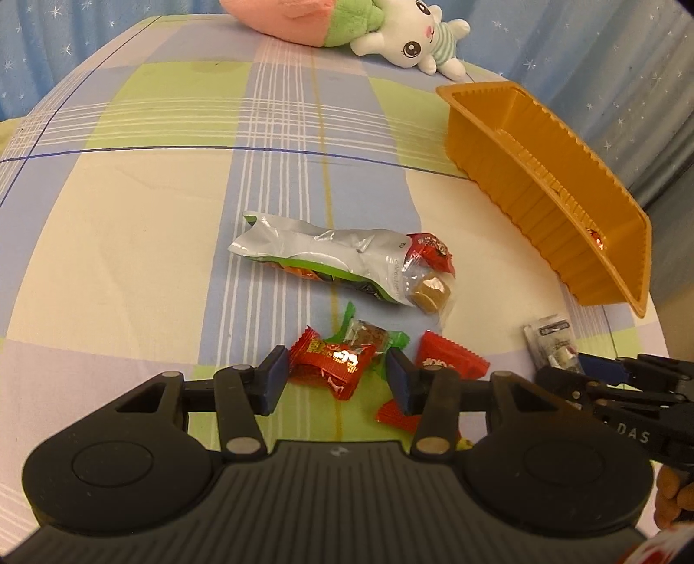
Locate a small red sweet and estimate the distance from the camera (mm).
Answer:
(331,362), 156 mm

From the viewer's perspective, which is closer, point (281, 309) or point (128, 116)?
point (281, 309)

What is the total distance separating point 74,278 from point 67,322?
0.101 ft

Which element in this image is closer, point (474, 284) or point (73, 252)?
point (73, 252)

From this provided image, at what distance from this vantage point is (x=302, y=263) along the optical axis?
18.1cm

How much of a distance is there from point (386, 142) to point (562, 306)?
0.23 m

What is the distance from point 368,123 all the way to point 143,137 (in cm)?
21.6

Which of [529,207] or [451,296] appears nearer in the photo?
[451,296]

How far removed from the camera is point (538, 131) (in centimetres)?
34.0

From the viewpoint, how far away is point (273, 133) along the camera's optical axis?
0.26m

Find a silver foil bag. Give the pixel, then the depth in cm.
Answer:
(321, 256), 18.4 cm

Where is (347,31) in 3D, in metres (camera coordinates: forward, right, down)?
(0.340, 0.010, -0.321)

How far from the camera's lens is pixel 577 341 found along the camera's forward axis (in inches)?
9.01

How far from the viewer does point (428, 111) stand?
347 mm

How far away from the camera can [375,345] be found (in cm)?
16.8

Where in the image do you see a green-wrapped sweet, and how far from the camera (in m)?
(369, 336), 0.170 m

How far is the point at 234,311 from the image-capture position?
17.9 cm

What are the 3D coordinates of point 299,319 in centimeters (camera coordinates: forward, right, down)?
(18.6, -2.3, 2.6)

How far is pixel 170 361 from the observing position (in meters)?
0.15
